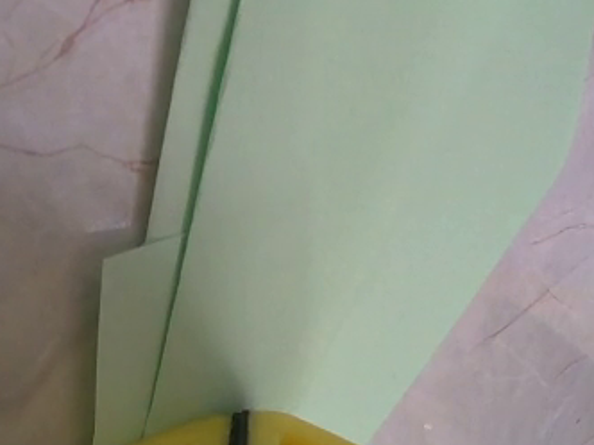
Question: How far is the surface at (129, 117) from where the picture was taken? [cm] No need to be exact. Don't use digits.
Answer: Seven centimetres

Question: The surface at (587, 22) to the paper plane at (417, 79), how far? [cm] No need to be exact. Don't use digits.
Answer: Five centimetres

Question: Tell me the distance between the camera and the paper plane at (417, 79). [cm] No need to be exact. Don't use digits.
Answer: Ten centimetres

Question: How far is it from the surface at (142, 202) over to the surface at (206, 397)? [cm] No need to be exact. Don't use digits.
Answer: Three centimetres

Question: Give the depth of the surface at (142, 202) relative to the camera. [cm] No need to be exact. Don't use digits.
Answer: Seven centimetres

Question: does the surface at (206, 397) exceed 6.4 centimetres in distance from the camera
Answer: Yes

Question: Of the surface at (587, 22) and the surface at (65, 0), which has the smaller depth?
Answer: The surface at (65, 0)

